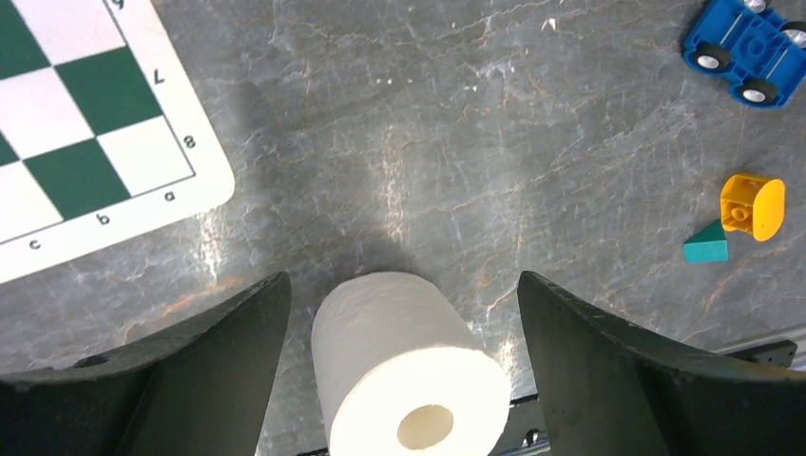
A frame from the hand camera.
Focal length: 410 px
For someone standing behind the camera and facing the same way, is the white roll at (412, 385) to their left or right of the blue toy car at (742, 43)? left
In standard image coordinates, is the x value of the blue toy car at (742, 43) greater than half the image width? yes
If y coordinates were measured upward from the bottom edge of the photo, which of the white roll at (412, 385) or the blue toy car at (742, 43) would have the larger y? the blue toy car
